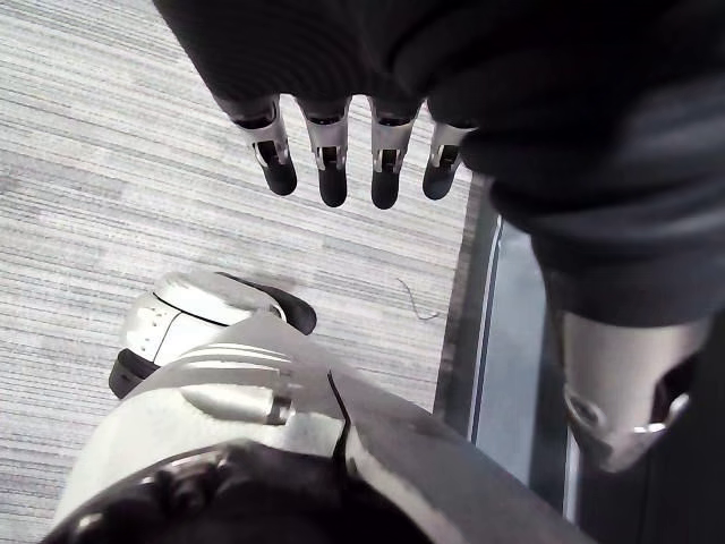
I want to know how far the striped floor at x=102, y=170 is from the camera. 53.7 cm.
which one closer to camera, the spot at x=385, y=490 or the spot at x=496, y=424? The spot at x=385, y=490.
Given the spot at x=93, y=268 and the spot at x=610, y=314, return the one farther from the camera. The spot at x=93, y=268.
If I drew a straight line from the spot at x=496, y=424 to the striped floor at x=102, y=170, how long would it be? 70.9 cm.
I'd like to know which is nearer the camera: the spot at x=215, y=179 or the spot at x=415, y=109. The spot at x=415, y=109.
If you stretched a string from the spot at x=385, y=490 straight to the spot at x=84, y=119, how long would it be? 72.5 cm.
